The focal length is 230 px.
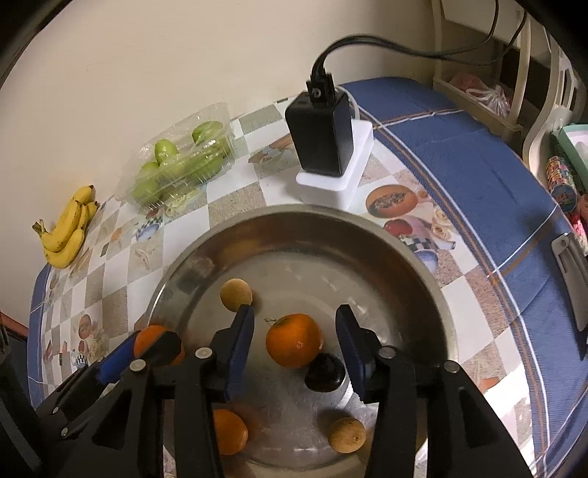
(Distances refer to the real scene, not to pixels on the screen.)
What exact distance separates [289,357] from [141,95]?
1.411ft

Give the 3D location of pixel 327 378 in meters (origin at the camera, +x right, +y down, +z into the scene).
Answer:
(0.021, 0.077, 0.123)

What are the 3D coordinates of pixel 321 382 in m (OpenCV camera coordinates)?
(0.018, 0.080, 0.123)

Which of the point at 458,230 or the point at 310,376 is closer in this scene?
the point at 310,376

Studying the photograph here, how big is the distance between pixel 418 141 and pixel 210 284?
28.2 cm

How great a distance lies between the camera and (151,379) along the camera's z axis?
0.199 feet

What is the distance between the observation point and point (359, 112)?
0.888 feet

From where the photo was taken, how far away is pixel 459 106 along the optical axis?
0.246 meters

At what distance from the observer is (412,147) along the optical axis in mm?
218

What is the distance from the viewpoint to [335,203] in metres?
0.191

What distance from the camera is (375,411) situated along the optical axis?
12.0 cm

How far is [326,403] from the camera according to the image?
5.18 inches

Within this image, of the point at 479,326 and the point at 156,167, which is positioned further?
the point at 156,167

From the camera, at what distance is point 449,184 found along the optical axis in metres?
0.185

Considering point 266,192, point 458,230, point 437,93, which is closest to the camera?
point 458,230

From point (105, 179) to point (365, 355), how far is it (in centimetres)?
52.6

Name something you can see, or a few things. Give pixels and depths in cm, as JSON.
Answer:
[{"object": "bowl", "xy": [404, 250], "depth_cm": 13.4}, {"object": "white block", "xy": [330, 187], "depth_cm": 18.0}, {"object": "dark fruit", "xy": [324, 373], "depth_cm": 12.5}]

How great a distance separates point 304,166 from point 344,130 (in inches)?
1.88
